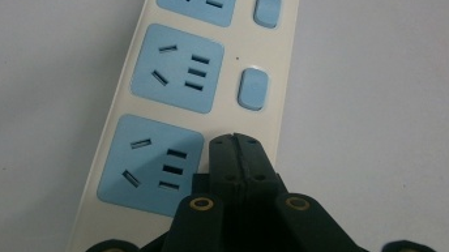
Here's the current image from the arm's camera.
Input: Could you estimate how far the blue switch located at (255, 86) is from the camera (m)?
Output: roughly 0.123 m
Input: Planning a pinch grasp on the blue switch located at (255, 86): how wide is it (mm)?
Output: roughly 13 mm
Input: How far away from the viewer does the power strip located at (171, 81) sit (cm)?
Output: roughly 11.9 cm
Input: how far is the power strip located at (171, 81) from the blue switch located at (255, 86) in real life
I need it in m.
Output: roughly 0.036 m
